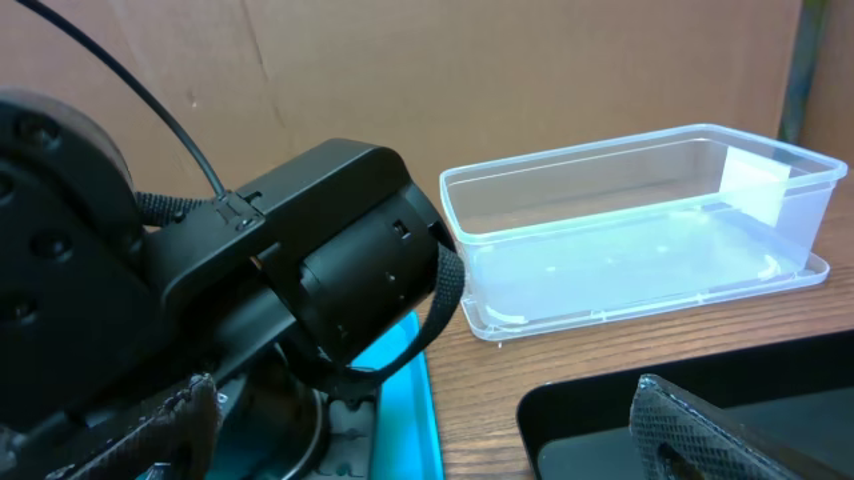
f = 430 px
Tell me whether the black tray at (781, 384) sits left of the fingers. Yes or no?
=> no
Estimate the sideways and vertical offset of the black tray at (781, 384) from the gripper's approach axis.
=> 23.1 centimetres right; 13.0 centimetres down
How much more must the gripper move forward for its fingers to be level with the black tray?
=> approximately 14.3 centimetres
